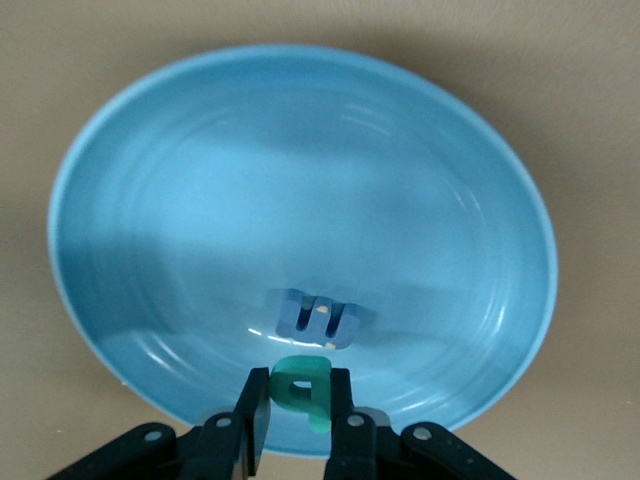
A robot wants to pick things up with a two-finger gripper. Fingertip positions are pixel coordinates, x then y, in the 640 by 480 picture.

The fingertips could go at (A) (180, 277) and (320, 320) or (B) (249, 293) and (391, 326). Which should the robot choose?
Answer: B

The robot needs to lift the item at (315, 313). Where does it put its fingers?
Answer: [[307, 351], [331, 281]]

